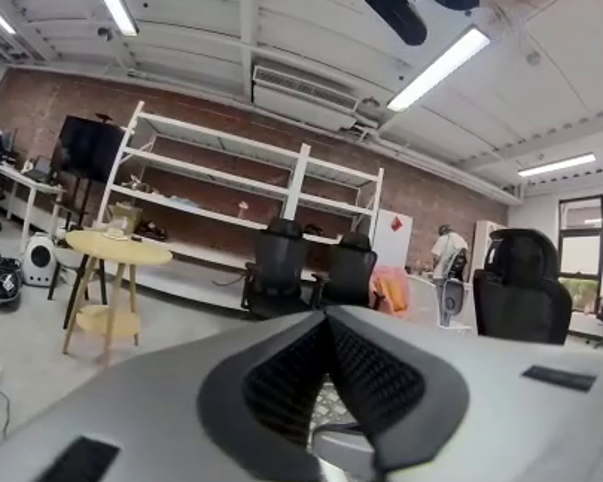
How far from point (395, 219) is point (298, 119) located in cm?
172.9

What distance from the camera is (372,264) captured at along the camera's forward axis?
205.2 cm

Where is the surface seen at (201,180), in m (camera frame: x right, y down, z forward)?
(-1.161, -0.668, 2.418)

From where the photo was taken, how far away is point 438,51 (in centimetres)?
126.5

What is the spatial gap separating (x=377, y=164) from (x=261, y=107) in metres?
1.75

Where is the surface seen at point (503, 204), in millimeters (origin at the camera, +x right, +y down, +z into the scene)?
(4077, -583, 3506)

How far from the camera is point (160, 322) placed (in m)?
1.57

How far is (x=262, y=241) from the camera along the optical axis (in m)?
1.81

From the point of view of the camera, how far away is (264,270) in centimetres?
178.8

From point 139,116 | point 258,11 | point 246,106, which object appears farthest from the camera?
point 246,106

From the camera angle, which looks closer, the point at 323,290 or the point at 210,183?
the point at 323,290

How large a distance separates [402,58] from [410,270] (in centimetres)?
264.4

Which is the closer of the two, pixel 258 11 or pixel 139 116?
pixel 258 11

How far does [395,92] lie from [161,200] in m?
2.64

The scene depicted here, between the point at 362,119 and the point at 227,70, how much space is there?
1.78 metres

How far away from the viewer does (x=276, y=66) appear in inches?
75.43

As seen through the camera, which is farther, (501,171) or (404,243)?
(501,171)

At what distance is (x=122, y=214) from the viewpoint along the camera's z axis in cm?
172.8

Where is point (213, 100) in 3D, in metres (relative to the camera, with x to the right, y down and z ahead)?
(-1.144, -1.732, 2.389)

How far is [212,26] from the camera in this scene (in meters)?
1.48

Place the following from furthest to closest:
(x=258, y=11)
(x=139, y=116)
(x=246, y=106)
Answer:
1. (x=246, y=106)
2. (x=139, y=116)
3. (x=258, y=11)

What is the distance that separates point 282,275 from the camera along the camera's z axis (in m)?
1.83

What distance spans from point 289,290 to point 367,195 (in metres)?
1.49
